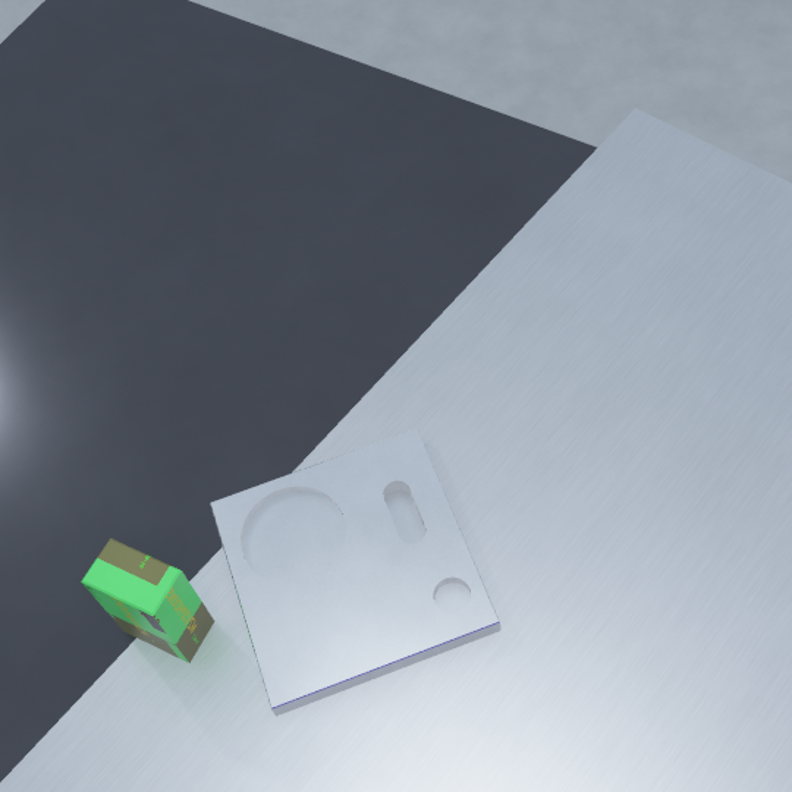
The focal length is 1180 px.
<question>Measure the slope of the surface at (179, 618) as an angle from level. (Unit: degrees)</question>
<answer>90</answer>
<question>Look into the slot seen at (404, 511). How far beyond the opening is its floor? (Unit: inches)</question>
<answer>0.3</answer>
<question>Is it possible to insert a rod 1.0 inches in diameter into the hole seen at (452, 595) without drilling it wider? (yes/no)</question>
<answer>No.</answer>
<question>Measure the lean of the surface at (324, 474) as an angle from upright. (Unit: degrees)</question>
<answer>90</answer>
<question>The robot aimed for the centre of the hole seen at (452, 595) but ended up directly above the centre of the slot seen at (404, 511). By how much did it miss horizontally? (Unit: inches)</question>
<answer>1.7</answer>
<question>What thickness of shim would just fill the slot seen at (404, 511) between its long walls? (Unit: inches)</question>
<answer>0.5</answer>
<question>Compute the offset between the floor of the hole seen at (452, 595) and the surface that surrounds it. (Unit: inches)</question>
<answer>0.2</answer>
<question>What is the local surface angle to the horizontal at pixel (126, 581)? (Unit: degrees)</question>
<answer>0</answer>
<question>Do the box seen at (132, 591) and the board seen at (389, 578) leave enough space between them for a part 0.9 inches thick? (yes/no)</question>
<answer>No.</answer>
